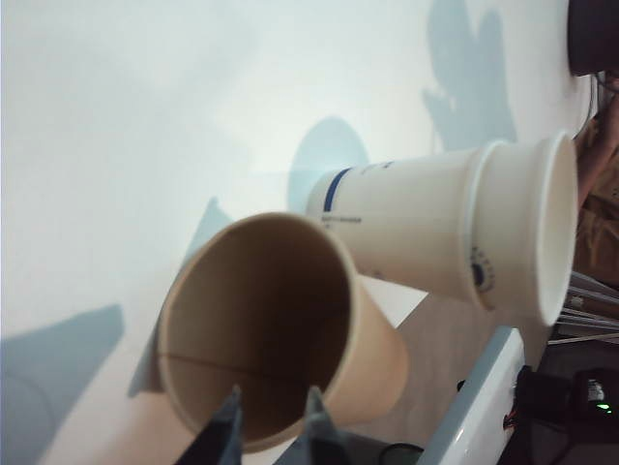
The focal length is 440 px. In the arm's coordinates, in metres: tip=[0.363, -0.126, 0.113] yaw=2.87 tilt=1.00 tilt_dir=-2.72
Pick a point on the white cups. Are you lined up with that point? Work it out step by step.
White cups: at (456, 228)
Going straight down, the gripper lands at: (103, 354)
Error right in the picture ≈ 0.090 m
Error up in the picture ≈ 0.046 m
Picture right, in the arm's axes = (cos(yaw), sin(yaw)) = (cos(2.87), sin(2.87)) = (-0.963, 0.268)
Picture up, in the arm's axes = (-sin(yaw), cos(yaw)) = (-0.268, -0.963)
Move = error right × picture right + error up × picture up = 0.090 × (-0.963, 0.268) + 0.046 × (-0.268, -0.963) = (-0.099, -0.020) m
New position = tip + move = (0.363, -0.126) + (-0.099, -0.020) = (0.264, -0.146) m
Distance to move = √((-0.099)² + (-0.020)²) = 0.101 m
Lined up (within 0.02 m)? 0.101 ≥ 0.02, so no
